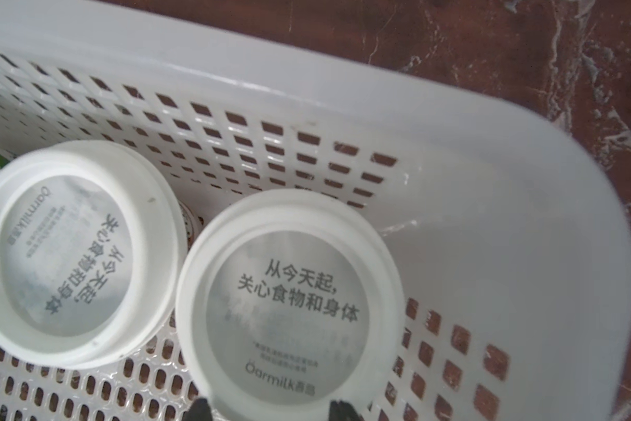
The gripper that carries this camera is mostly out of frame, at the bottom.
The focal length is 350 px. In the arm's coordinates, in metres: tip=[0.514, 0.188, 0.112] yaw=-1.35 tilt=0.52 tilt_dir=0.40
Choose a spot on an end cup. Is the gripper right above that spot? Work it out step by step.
End cup: at (290, 315)
Spot straight below the gripper: (271, 414)
Error right in the image ≈ 0.005 m
Error up in the image ≈ 0.024 m
Image right, in the arm's axes = (cos(yaw), sin(yaw)) = (cos(-1.35), sin(-1.35)) = (0.219, -0.976)
Image up, in the arm's axes = (-sin(yaw), cos(yaw)) = (0.976, 0.219)
Move = error right · image right + error up · image up = 0.005 · (0.219, -0.976) + 0.024 · (0.976, 0.219) = (0.025, 0.000) m
Goal = tip + move = (0.514, 0.188) + (0.025, 0.000) = (0.539, 0.188) m
Length of the move = √(0.025² + 0.000²) = 0.025 m
Lined up (within 0.02 m)? 0.025 ≥ 0.02, so no
